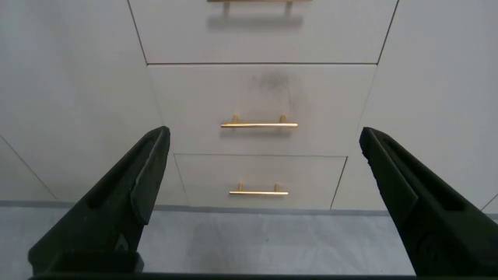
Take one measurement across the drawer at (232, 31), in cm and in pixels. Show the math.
Real span ≈ 40.2 cm
Edge pixels: (138, 31), (386, 31)
Apparent span = 386 − 138 = 248 px
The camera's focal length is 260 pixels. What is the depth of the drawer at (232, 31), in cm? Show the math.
Distance = focal length × real span ÷ apparent span = 260 × 40.2 ÷ 248 = 42.1 cm
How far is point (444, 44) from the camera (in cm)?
42.4
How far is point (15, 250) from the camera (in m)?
0.741
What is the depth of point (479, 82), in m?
0.471
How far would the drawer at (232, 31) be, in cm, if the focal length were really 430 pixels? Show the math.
Distance = focal length × real span ÷ apparent span = 430 × 40.2 ÷ 248 = 69.7 cm
